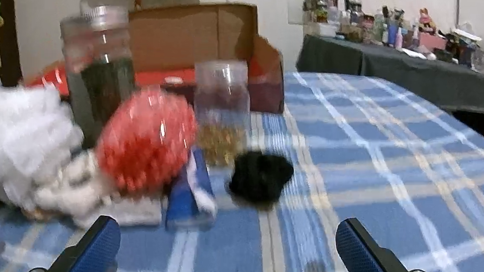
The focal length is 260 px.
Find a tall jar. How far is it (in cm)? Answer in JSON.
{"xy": [99, 73], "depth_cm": 16.9}
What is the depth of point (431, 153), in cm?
20.5
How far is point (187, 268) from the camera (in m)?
0.12
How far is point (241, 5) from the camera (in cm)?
47.3
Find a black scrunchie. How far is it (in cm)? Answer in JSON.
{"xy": [261, 177], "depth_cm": 15.7}
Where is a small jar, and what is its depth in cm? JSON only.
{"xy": [222, 111], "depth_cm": 19.2}
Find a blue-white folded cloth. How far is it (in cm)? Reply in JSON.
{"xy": [192, 197], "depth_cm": 15.4}
